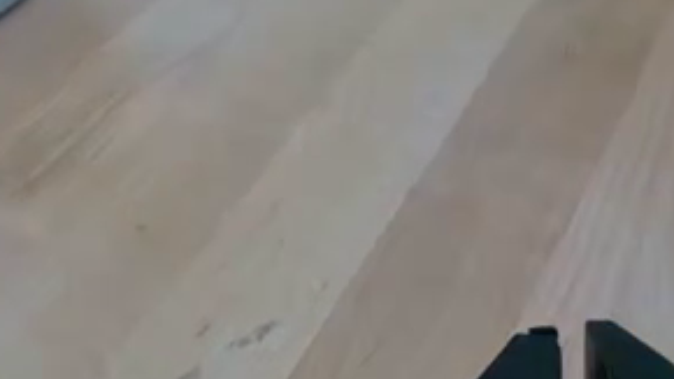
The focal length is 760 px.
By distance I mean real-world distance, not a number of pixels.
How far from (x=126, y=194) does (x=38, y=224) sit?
2.6 centimetres

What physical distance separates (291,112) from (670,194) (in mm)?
124

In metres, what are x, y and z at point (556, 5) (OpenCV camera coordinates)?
(0.079, -0.067, 0.265)

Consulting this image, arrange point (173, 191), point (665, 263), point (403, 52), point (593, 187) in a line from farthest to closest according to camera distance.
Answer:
point (403, 52) → point (173, 191) → point (593, 187) → point (665, 263)

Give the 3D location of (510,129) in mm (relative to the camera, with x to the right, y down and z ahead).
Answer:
(54, -19, 230)

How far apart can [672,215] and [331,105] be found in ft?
0.380

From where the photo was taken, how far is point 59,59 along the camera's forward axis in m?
0.301

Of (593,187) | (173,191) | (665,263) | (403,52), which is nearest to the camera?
(665,263)

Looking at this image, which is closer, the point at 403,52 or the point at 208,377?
the point at 208,377

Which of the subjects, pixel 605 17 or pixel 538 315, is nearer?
pixel 538 315

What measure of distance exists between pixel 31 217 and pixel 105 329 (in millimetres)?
54

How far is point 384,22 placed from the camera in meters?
0.278

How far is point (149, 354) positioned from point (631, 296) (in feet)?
0.411

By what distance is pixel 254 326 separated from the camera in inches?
8.04

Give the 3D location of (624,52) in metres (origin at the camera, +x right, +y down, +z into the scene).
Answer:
(0.096, -0.047, 0.242)

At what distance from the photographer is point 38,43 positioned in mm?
311

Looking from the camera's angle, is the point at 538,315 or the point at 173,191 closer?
the point at 538,315

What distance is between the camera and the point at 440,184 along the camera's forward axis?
0.222 meters

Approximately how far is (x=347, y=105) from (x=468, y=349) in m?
0.100

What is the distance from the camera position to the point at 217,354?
0.202 meters

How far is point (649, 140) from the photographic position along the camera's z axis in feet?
0.704

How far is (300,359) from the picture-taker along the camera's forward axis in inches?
7.66

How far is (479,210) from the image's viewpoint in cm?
21.2
